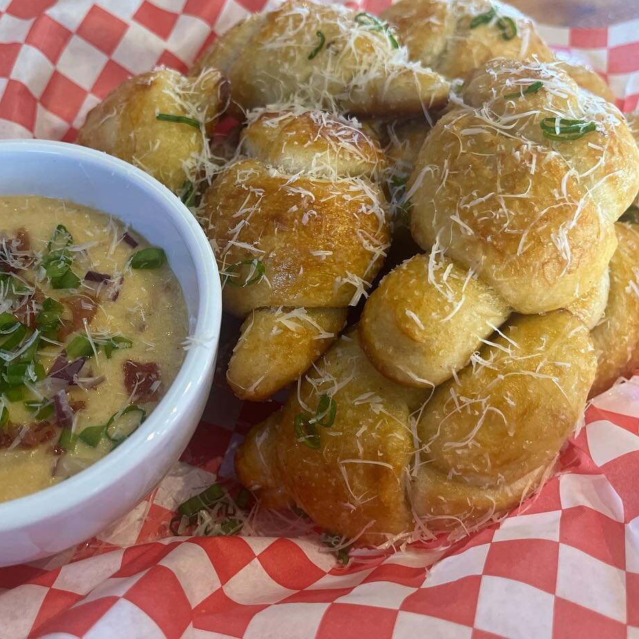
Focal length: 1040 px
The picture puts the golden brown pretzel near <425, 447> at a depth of 9.1 inches.
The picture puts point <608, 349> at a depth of 9.8 inches.
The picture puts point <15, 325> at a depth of 9.0 inches.
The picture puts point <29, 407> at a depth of 8.7 inches.
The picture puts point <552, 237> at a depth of 8.9 inches.
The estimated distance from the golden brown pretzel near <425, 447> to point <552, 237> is 2.1 inches.
